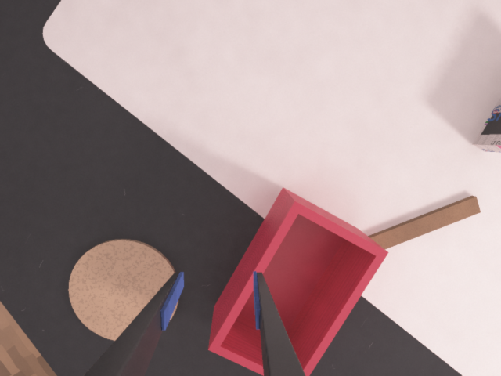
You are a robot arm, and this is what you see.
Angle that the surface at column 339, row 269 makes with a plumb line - 0 degrees
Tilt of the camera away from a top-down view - 10 degrees
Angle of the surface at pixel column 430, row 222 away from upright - 90 degrees
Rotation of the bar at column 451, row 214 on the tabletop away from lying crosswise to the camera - 22 degrees
